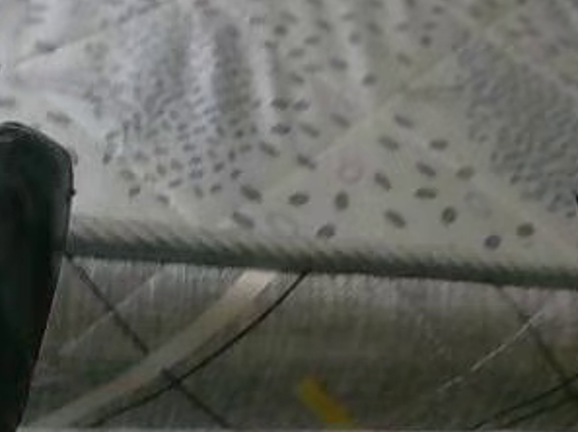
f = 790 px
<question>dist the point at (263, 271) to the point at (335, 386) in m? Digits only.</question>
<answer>0.048</answer>
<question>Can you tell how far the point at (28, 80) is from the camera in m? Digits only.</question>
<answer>0.272</answer>
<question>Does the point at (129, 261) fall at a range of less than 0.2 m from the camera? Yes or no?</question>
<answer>no</answer>
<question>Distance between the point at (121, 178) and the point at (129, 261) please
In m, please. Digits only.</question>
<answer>0.031</answer>
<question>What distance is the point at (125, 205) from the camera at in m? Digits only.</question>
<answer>0.249</answer>
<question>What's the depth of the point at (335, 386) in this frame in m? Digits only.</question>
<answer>0.269</answer>
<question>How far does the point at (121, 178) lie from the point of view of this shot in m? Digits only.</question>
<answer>0.255</answer>
